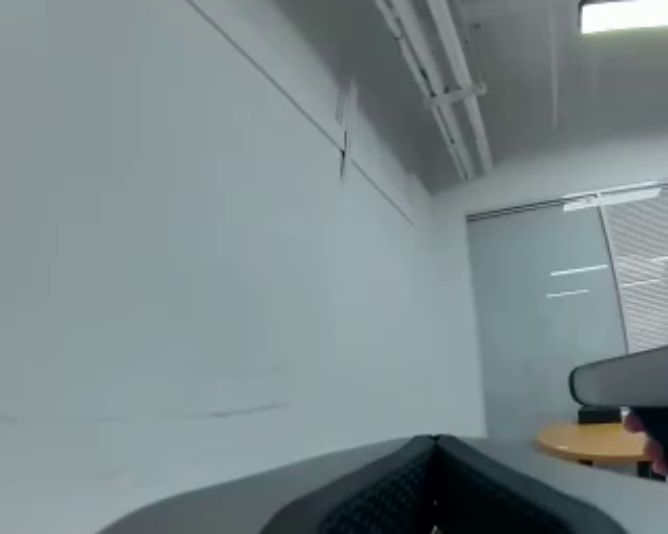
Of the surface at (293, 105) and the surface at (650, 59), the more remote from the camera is the surface at (650, 59).
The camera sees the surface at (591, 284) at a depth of 5.6 ft.
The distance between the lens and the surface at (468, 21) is 6.7 ft.
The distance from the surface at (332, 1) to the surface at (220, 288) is 6.1 ft.
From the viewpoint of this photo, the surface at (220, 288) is 2.8 ft away.
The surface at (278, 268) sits 3.4 ft from the camera.
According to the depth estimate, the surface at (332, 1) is 5.4 ft from the camera.
